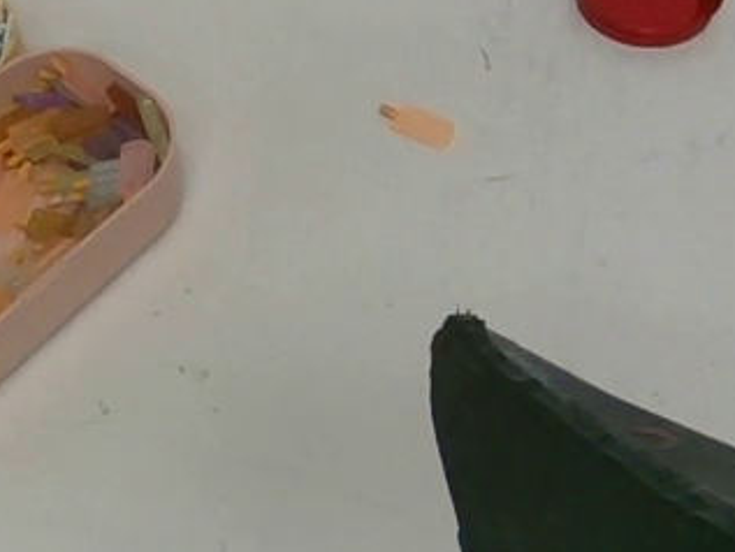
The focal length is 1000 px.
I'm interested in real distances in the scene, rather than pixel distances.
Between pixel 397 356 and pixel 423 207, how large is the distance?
72mm

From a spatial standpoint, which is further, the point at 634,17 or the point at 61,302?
the point at 634,17

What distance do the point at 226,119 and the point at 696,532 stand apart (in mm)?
408

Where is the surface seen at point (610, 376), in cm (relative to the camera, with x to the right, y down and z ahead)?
(8.9, 3.8, 41.7)

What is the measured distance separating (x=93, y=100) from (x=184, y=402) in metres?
0.145

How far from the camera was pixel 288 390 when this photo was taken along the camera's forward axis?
0.407 metres

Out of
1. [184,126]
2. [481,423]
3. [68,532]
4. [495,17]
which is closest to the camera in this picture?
[481,423]

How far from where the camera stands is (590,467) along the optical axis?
10.5cm

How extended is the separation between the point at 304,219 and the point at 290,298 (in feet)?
0.130

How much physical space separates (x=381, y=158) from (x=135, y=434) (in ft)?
0.550

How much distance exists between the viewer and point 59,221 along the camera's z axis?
0.422 metres

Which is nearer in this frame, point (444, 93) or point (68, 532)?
point (68, 532)

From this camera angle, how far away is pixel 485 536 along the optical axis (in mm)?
134

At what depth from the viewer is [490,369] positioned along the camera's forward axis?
0.434ft

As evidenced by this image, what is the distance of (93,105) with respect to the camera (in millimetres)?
437

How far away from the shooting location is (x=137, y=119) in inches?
17.05

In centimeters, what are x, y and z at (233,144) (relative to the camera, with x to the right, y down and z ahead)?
(-6.4, -6.2, 46.7)

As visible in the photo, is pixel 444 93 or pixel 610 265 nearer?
pixel 610 265

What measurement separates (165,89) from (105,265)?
0.370 ft

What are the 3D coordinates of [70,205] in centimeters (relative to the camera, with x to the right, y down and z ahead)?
(-13.0, -3.1, 42.5)

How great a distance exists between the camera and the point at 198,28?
50.0 centimetres

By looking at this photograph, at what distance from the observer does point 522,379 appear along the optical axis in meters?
0.122

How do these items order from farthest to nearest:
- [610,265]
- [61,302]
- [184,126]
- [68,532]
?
[184,126] > [610,265] > [61,302] > [68,532]
